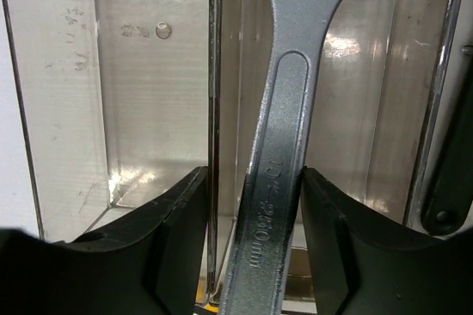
Suppose the camera were aimed squarely at the black-handled spanner at x=468, y=120. Which way, left or right, should it pan to center the silver adjustable spanner at x=279, y=136?
=> Left.
To fix the centring error on the black-handled spanner at x=468, y=120, should the camera be rotated left or right?
=> Right.
